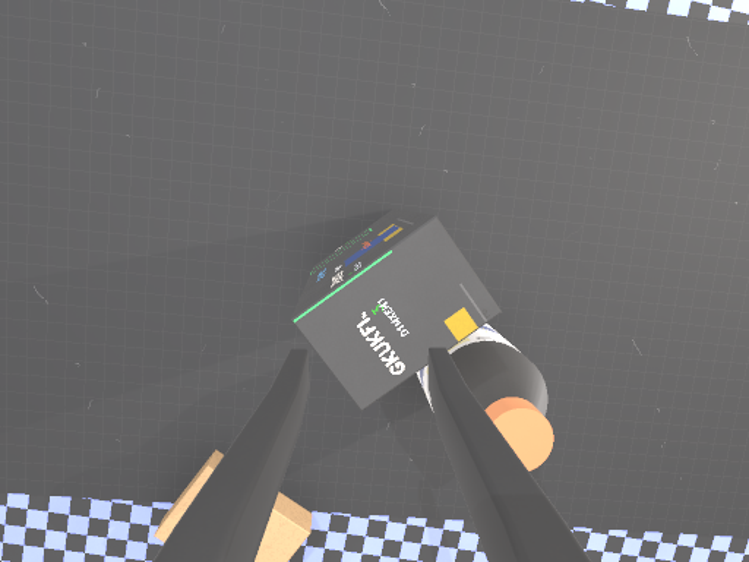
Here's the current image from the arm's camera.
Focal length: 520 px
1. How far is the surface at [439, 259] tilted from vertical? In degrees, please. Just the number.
90
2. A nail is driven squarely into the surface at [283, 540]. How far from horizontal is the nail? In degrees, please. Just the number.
90
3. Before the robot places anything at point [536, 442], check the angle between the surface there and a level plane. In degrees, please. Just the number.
0
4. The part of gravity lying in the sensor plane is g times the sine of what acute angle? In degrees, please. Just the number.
9
